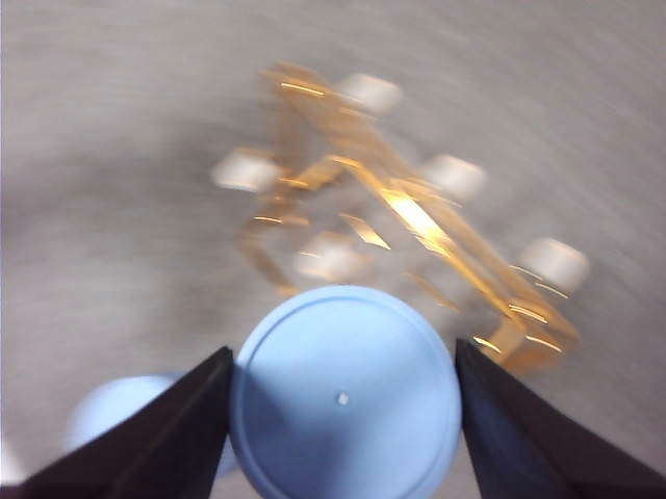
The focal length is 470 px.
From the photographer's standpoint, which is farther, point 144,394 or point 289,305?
point 144,394

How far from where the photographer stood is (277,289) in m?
0.410

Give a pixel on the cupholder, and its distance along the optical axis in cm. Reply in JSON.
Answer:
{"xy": [416, 222], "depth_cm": 43.2}

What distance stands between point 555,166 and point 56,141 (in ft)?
1.589

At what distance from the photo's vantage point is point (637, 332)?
1.299ft

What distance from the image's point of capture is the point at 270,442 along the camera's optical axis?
10.8cm

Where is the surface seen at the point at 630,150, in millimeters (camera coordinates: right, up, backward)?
(280, 95, -457)

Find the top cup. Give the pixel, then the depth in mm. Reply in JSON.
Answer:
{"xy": [346, 403], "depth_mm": 108}

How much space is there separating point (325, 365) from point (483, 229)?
34.8 cm

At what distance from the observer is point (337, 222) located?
1.417 feet

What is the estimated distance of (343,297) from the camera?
11.5 cm

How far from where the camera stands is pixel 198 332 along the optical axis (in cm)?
39.8

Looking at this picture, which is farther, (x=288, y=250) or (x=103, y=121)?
(x=103, y=121)

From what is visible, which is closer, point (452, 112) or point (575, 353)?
point (575, 353)

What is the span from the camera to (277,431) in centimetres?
10.9

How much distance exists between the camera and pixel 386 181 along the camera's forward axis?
447mm

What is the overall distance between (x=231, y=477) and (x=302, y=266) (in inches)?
6.93

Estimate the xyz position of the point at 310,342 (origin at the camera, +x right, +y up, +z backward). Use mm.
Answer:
(-7, -23, -113)

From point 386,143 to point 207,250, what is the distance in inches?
7.82
